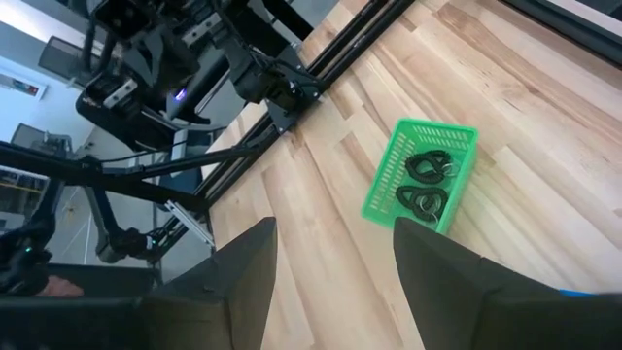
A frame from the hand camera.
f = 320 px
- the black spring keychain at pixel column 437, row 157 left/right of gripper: Right.
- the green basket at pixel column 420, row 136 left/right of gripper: Right.
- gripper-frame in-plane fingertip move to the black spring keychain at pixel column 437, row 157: 17.3 centimetres right, 7.5 centimetres down.
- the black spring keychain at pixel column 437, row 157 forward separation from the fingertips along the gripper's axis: 33.3 centimetres.
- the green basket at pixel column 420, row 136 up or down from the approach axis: Down.
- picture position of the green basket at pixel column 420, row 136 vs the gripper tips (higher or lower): Higher.
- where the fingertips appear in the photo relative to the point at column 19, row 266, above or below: Above.
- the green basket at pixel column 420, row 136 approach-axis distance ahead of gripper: 35.4 centimetres.
